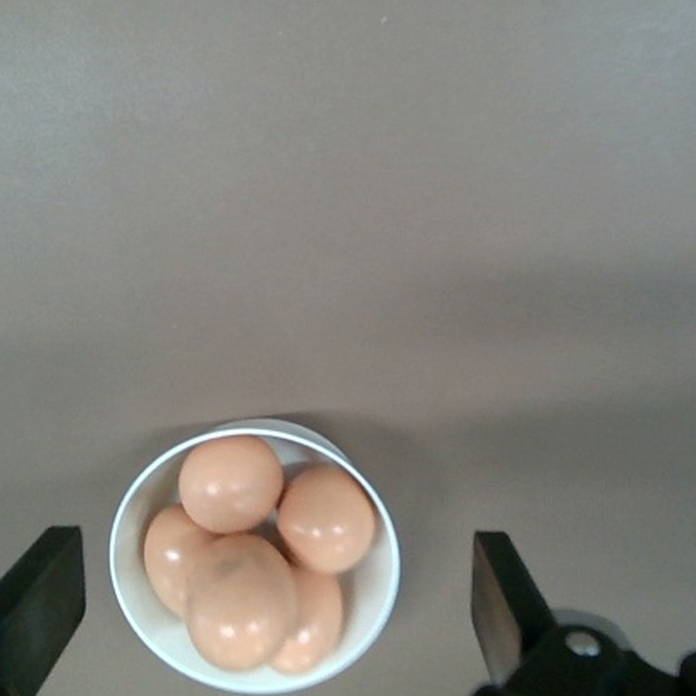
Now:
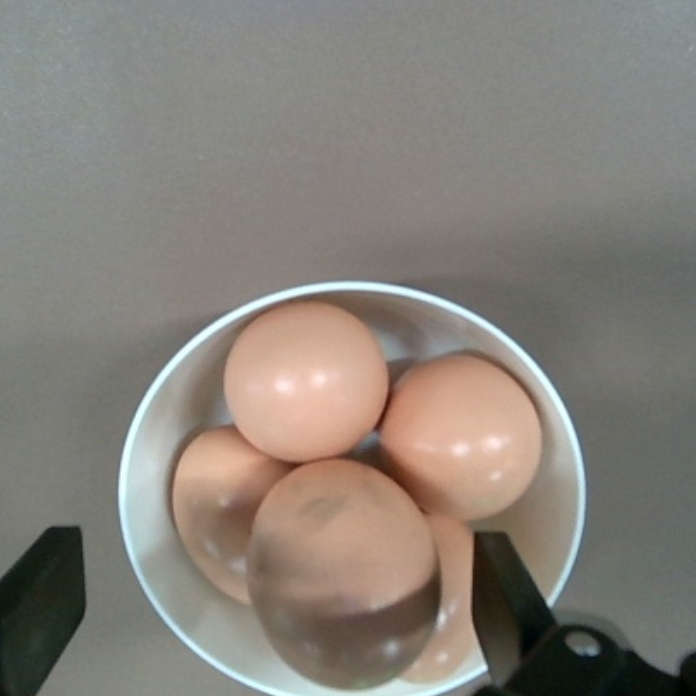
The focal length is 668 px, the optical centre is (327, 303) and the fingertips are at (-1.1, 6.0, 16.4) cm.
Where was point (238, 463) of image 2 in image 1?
[185, 531]
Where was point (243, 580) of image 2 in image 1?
[183, 605]
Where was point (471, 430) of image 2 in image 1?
[325, 522]
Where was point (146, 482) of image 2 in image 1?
[128, 539]
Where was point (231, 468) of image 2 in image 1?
[180, 534]
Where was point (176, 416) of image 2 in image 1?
[148, 498]
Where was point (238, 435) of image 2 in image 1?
[185, 514]
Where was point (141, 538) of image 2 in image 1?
[122, 575]
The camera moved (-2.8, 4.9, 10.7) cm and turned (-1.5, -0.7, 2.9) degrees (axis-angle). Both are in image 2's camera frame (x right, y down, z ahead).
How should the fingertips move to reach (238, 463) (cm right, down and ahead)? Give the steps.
In image 1: (185, 531)
Lens distortion: small
Without the rotation = (185, 531) rotated by (1.5, 0.7, -2.9) degrees = (206, 518)
Disparity in y = 518 - 463 = 55 px
Pixels from centre = 518 - 303 = 215 px
Depth = (focal length × move down - pixels from centre × move ahead) / disparity = (668 × 4.9 - 215 × 10.7) / 55 = (3273.2 - 2300.5) / 55 = 972.7 / 55 = 17.7 cm
Right of the camera = (x - centre x) × depth / focal length = (238 - 327) × 17.7 / 668 = -2.4 cm
Down from the camera = (y - centre y) × depth / focal length = (463 - 303) × 17.7 / 668 = 4.2 cm
From the fingertips = (right, down, depth) - fingertips = (-2.4, 4.2, 17.7) - (-1.1, 6.0, 16.4) = (-1.3, -1.8, 1.3) cm
Is that point where the fingertips would close? maybe
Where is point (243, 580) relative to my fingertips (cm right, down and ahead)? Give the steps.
In image 1: (183, 605)
Lens distortion: small
Without the rotation = (183, 605) rotated by (1.5, 0.7, -2.9) degrees = (208, 590)
Disparity in x = 208 - 243 = -35 px
Pixels from centre = 208 - 327 = -119 px
Depth = (focal length × move right - pixels from centre × move ahead) / disparity = (668 × (-2.8) - (-119) × 10.7) / (-35) = (-1870.4 - (-1273.3)) / (-35) = -597.1 / (-35) = 17.1 cm
Right of the camera = (x - centre x) × depth / focal length = (243 - 327) × 17.1 / 668 = -2.2 cm
Down from the camera = (y - centre y) × depth / focal length = (580 - 303) × 17.1 / 668 = 7.1 cm
From the fingertips = (right, down, depth) - fingertips = (-2.2, 7.1, 17.1) - (-1.1, 6.0, 16.4) = (-1.1, 1.1, 0.7) cm
Is that point where the fingertips would close? maybe
